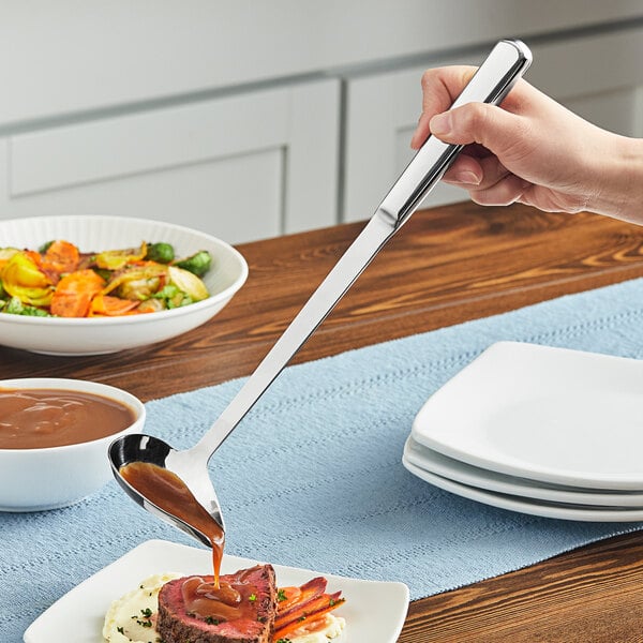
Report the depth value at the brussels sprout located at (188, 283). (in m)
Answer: 1.415 m
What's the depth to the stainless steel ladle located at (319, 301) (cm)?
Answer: 110.4 cm
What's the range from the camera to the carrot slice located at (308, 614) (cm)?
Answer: 100.6 cm
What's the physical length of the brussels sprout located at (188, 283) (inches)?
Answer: 1.4 in
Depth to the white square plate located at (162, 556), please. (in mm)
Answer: 1065 mm
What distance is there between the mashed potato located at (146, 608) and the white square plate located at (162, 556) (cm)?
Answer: 5.8 cm
